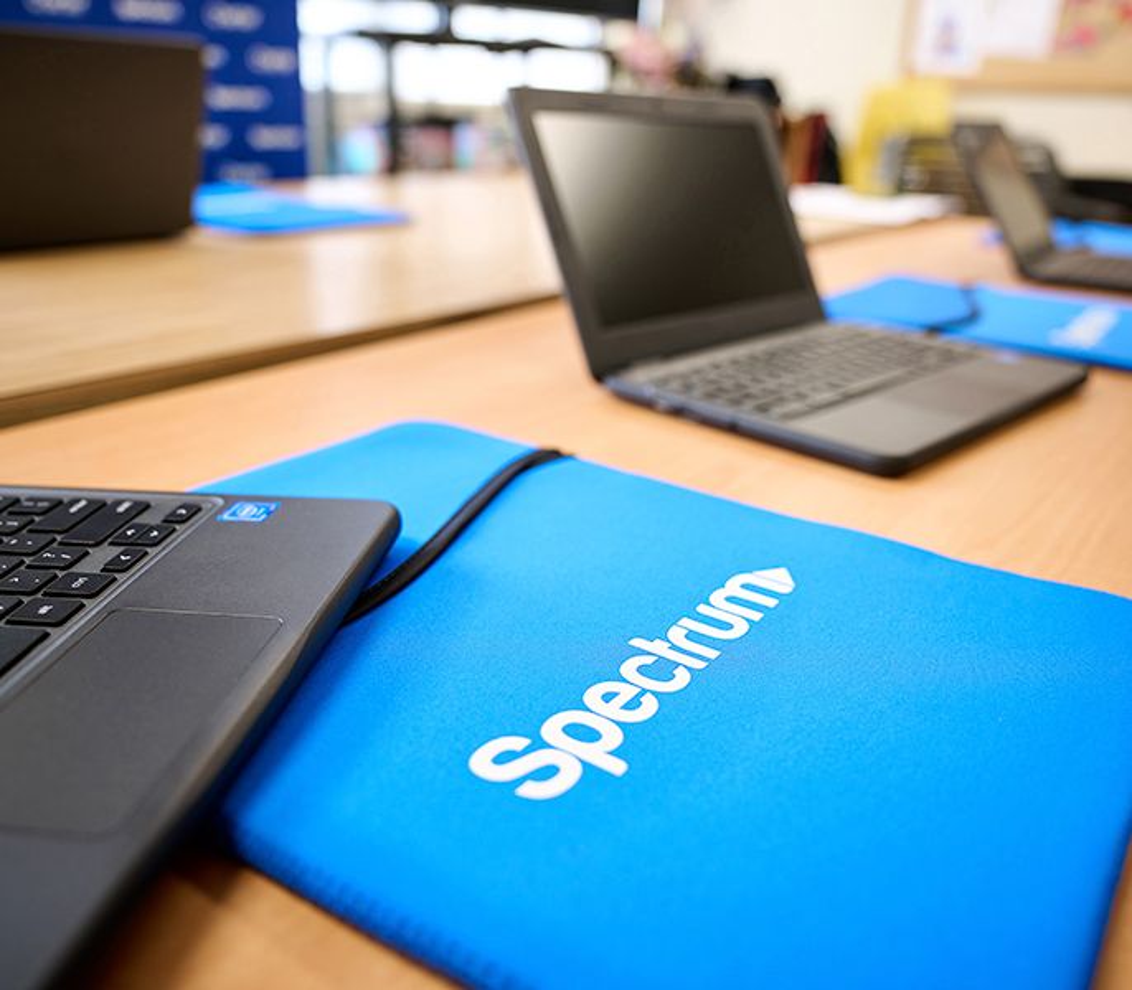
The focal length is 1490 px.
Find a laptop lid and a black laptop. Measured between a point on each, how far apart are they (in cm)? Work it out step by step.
Laptop lid: pixel (664, 221), depth ≈ 93.9 cm
Black laptop: pixel (740, 287), depth ≈ 97.9 cm
Offset across the image ≈ 6.4 cm
Depth offset = 97.9 − 93.9 = 4.0 cm
Straight-line distance = √(offset across the image² + depth offset²) = √(6.4² + 4.0²) = 7.5 cm
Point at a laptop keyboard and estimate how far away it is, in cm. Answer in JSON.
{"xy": [811, 368], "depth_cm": 90.2}
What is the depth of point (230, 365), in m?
0.901
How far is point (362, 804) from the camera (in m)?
0.552
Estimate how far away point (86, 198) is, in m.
1.159
